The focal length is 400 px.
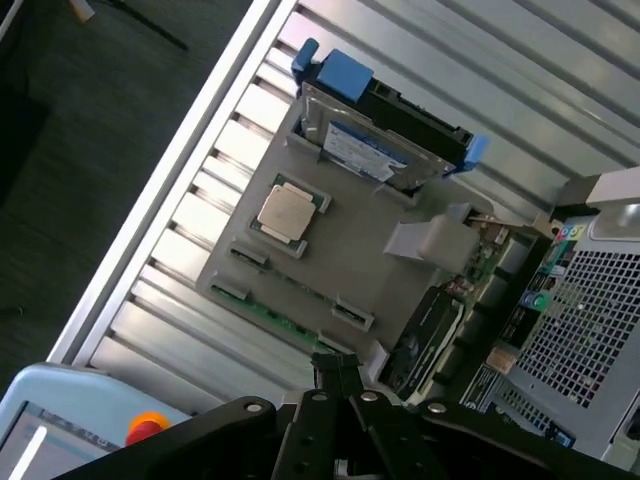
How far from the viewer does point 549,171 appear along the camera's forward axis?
38.6cm

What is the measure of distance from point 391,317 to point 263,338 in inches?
4.89

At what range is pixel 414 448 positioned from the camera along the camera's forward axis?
0.08 meters

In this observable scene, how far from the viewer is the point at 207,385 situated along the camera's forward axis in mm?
378

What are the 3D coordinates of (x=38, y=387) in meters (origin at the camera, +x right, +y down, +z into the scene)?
(-0.240, 0.122, 0.332)

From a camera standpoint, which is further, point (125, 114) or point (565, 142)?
point (125, 114)

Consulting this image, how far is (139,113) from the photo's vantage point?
1.21m

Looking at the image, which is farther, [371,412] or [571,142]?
[571,142]

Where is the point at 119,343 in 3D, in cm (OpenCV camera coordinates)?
(-19.1, 9.5, 37.5)

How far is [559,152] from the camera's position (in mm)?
386

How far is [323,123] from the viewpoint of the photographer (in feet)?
0.89

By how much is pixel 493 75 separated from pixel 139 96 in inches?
44.70

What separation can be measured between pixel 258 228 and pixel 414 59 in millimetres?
222

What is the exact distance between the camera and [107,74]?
47.41 inches

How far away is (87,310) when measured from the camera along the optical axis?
1.219ft

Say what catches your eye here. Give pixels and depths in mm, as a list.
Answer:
- slatted table [171, 259]: 375 mm
- grey holder [349, 251]: 372 mm

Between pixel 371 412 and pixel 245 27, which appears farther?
pixel 245 27

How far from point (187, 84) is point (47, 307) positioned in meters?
0.81
